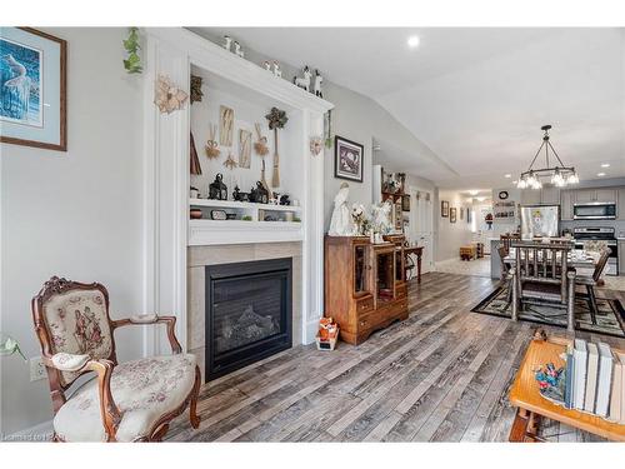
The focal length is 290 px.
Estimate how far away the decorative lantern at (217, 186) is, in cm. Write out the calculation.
Endpoints: (218, 173), (218, 200)
Real size ≈ 21.8 cm
Size in the image = 200 - 173 = 27 px
Distance from the camera = focal length · real size / size in the image = 290 · 21.8 / 27 = 234.1 cm
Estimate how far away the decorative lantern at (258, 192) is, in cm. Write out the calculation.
Endpoints: (259, 181), (259, 203)
Real size ≈ 19.6 cm
Size in the image = 203 - 181 = 22 px
Distance from the camera = focal length · real size / size in the image = 290 · 19.6 / 22 = 258.4 cm
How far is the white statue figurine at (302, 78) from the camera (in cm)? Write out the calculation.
Endpoints: (306, 65), (306, 90)
Real size ≈ 25.4 cm
Size in the image = 90 - 65 = 25 px
Distance from the camera = focal length · real size / size in the image = 290 · 25.4 / 25 = 294.6 cm
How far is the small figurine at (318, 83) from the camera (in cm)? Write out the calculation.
Endpoints: (318, 70), (318, 96)
Real size ≈ 27.4 cm
Size in the image = 96 - 70 = 26 px
Distance from the camera = focal length · real size / size in the image = 290 · 27.4 / 26 = 305.6 cm
